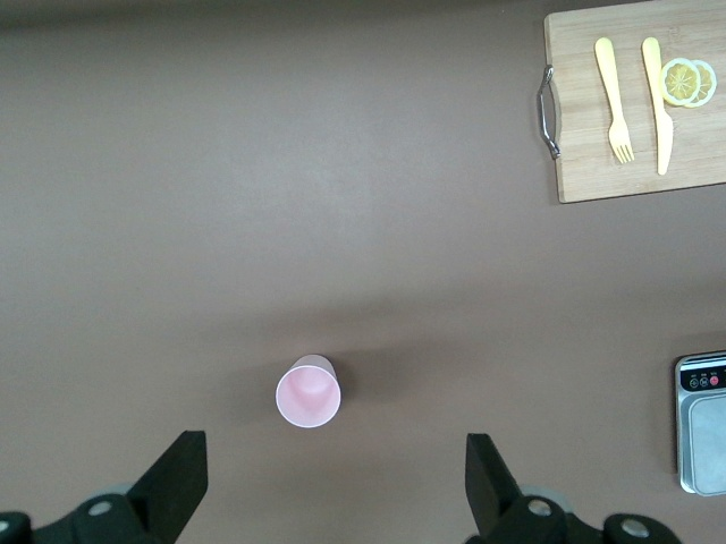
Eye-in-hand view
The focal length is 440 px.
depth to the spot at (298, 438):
24.0 in
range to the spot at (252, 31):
21.5 in
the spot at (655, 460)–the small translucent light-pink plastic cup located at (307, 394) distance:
20.4 in
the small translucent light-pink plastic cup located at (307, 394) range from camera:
23.0 in
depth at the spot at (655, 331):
24.4 in
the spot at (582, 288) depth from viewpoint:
23.9 in
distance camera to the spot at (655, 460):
25.2 in
